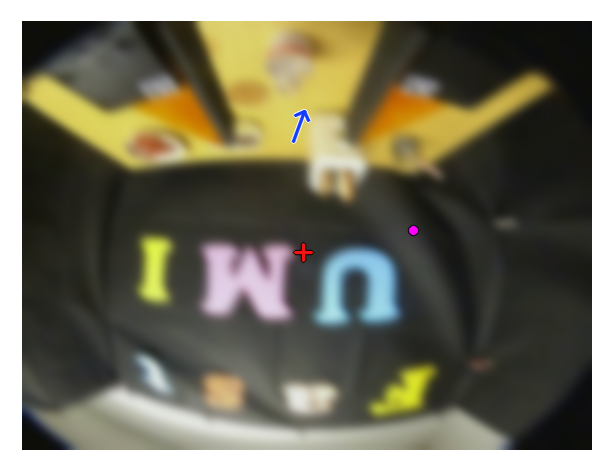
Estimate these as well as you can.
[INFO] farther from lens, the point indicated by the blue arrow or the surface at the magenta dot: The surface at the magenta dot
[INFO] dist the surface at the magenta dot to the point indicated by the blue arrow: 60.3 cm
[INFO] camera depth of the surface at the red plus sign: 81.6 cm
